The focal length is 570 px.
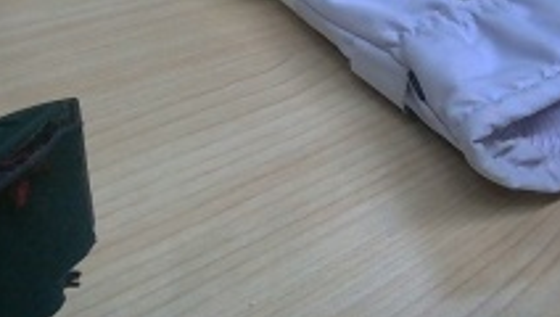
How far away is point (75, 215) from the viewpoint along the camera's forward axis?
85 millimetres

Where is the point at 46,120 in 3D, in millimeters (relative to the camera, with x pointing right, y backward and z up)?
(-32, -80, 5)

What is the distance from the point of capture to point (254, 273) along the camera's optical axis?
152 millimetres

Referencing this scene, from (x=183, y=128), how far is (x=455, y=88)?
3.59 inches

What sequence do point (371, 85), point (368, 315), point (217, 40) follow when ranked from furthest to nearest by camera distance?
point (217, 40)
point (371, 85)
point (368, 315)

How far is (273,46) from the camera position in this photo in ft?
0.76

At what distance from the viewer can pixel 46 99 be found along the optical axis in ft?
0.69

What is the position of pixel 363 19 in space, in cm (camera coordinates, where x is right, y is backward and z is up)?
(2.8, -19.0, 4.7)

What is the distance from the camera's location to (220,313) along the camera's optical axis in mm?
145

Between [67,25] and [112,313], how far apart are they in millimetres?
150

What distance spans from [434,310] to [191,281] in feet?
0.20

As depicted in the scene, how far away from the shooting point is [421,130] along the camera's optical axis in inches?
7.46

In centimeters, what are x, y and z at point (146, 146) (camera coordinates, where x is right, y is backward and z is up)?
(-4.3, -19.0, 0.4)

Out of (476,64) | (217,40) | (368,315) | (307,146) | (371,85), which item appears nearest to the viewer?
(368,315)

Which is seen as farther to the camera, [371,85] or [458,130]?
[371,85]

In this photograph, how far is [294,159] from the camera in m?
0.18

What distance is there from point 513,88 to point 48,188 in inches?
4.83

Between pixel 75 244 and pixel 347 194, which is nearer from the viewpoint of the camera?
pixel 75 244

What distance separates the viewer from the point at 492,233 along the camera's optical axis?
0.517 ft

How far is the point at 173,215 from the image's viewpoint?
0.551ft

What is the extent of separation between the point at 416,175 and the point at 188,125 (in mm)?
78

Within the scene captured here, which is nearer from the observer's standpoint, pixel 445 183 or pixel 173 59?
pixel 445 183

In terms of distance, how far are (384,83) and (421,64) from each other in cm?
2.5
